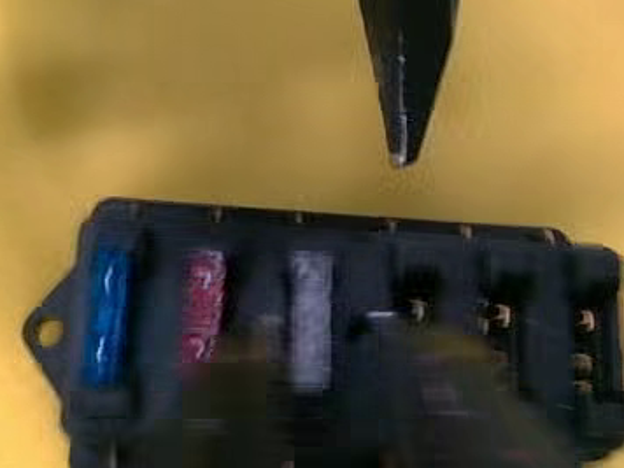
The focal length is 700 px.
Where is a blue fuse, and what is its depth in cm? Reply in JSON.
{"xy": [113, 265], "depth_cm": 11.4}
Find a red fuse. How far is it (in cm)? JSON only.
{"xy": [205, 274], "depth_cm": 11.5}
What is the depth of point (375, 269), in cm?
11.9
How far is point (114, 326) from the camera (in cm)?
11.2
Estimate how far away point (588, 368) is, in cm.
12.3
